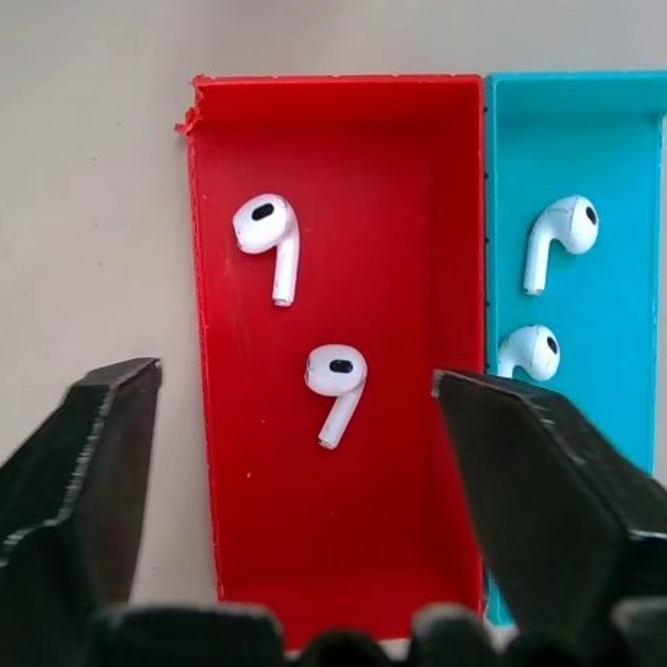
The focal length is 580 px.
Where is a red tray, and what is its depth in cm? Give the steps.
Location: (350, 536)
Edge pixels: (203, 362), (484, 360)
Span in pixels = sqrt((484 - 203)**2 + (362 - 360)**2) = 281 px
Real span ~ 7.9 cm
Depth = focal length * real span / span in pixels = 580 * 7.9 / 281 = 16.3 cm
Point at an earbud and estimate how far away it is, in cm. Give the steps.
Location: (264, 220)
Edge pixels: (252, 200), (294, 286)
Span in pixels = sqrt((294 - 252)**2 + (286 - 200)**2) = 96 px
Real span ~ 2.7 cm
Depth = focal length * real span / span in pixels = 580 * 2.7 / 96 = 16.3 cm
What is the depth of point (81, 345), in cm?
17.0
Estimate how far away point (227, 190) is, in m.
0.17
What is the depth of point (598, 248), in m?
0.18
